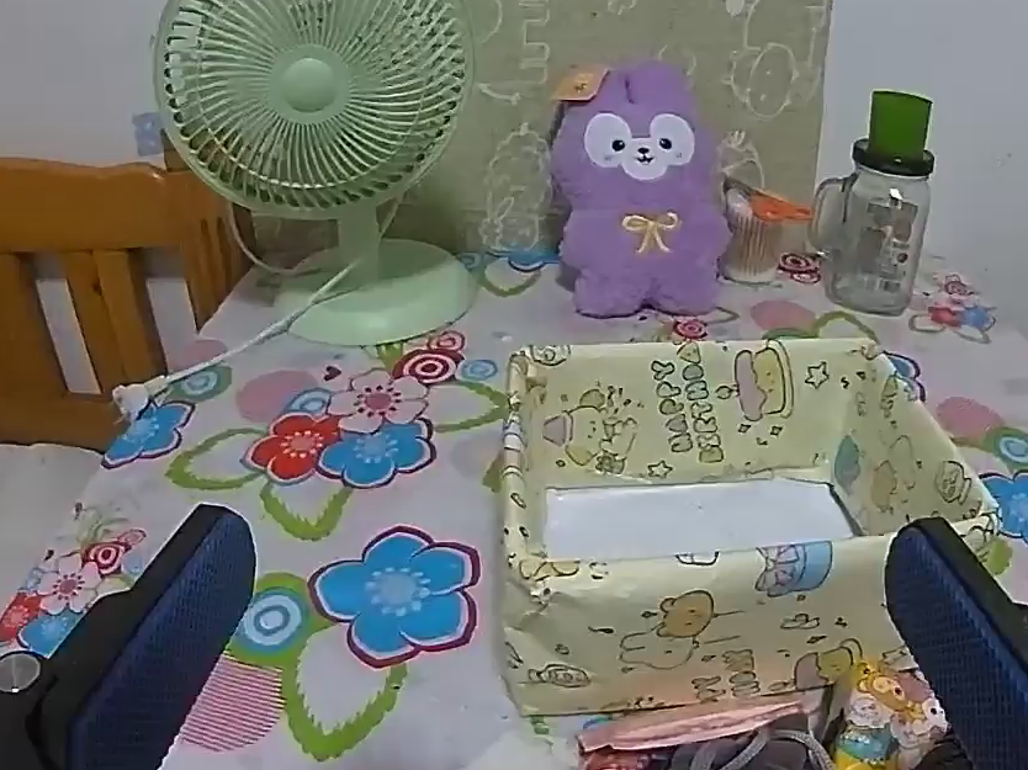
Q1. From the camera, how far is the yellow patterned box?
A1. about 24.8 cm

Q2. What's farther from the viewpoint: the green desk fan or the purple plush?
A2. the purple plush

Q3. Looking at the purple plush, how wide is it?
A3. about 12.8 cm

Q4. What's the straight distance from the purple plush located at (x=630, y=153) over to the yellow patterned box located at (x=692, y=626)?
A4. about 42.4 cm

